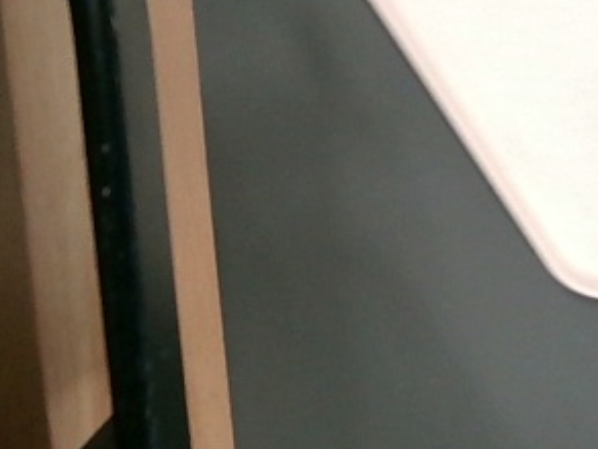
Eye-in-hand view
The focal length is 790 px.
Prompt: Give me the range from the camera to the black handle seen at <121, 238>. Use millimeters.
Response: 124 mm from the camera.

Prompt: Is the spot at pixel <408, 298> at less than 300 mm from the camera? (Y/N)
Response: N.

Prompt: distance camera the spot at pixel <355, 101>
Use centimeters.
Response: Looks like 39.4 cm.

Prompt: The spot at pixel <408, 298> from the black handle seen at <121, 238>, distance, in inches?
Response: I get 11.7 in.

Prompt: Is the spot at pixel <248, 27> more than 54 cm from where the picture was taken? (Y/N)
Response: N.

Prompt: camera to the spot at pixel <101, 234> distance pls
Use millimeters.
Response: It's about 125 mm away.

